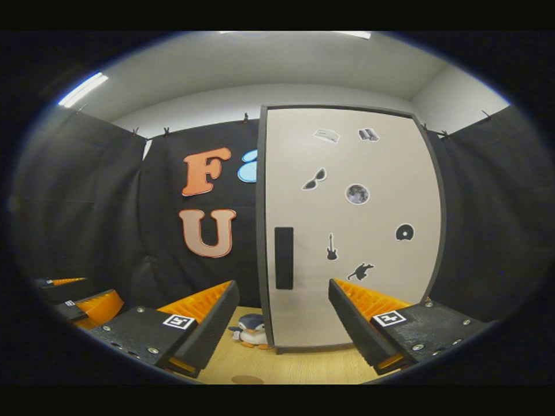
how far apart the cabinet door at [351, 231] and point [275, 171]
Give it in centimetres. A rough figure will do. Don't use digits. nineteen centimetres
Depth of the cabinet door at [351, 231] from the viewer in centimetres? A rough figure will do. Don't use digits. thirty-two centimetres
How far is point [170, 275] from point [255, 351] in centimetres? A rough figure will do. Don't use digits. seventy-one centimetres
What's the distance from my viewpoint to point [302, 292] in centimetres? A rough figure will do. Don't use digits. thirty-three centimetres
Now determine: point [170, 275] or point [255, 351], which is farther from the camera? point [170, 275]
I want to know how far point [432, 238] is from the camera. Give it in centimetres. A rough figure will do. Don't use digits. twenty-eight centimetres
